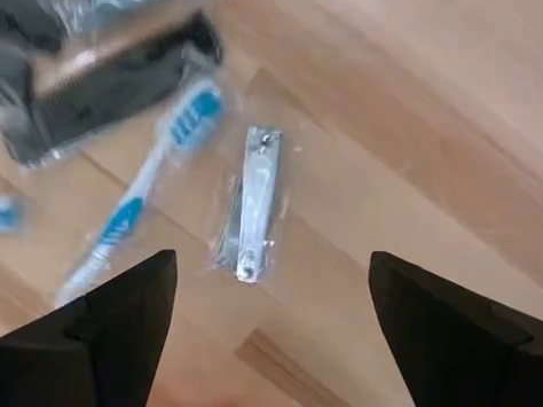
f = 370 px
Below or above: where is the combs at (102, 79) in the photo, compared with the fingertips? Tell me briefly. In the photo, the combs at (102, 79) is above the fingertips.
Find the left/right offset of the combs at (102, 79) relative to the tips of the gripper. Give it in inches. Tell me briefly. That's 3.0 inches left.
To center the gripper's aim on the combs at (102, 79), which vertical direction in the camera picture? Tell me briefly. Go up to aim at the combs at (102, 79).
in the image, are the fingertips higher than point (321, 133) No.
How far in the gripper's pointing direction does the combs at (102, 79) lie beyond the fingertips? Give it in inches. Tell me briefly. Roughly 3.7 inches ahead of the tips.
